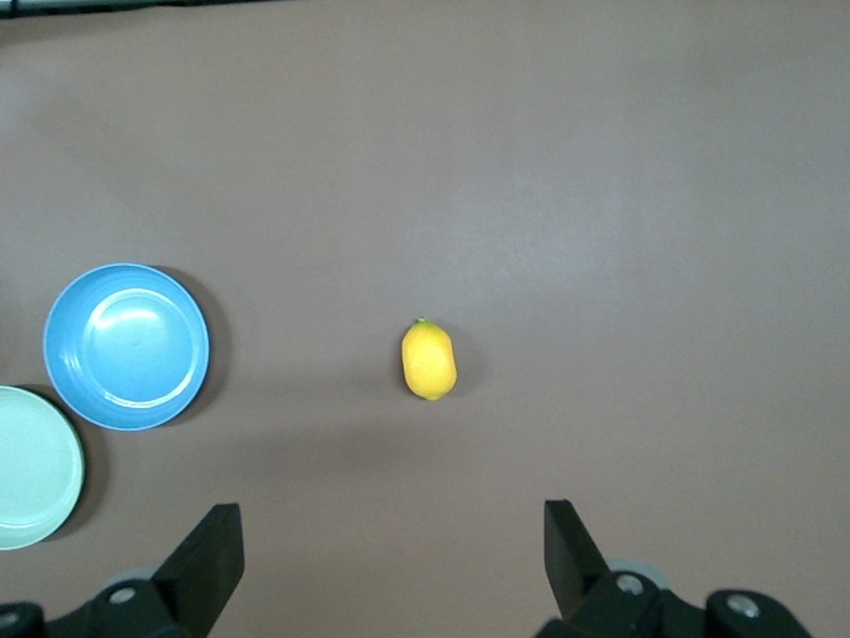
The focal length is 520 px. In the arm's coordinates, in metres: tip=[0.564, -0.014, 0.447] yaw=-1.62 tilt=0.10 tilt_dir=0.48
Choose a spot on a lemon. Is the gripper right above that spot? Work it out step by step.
Lemon: at (426, 344)
Spot straight below the gripper: (434, 365)
Gap right in the image ≈ -0.007 m
Gap up in the image ≈ 0.023 m
Image right, in the arm's axes = (cos(yaw), sin(yaw)) = (cos(-1.62), sin(-1.62)) = (-0.049, -0.999)
Image up, in the arm's axes = (-sin(yaw), cos(yaw)) = (0.999, -0.049)
Move = gap right × image right + gap up × image up = -0.007 × (-0.049, -0.999) + 0.023 × (0.999, -0.049) = (0.023, 0.006) m
Target = tip + move = (0.564, -0.014) + (0.023, 0.006) = (0.587, -0.008) m
Length of the move = √(0.023² + 0.006²) = 0.024 m
Lined up (within 0.02 m)? 0.024 ≥ 0.02, so no
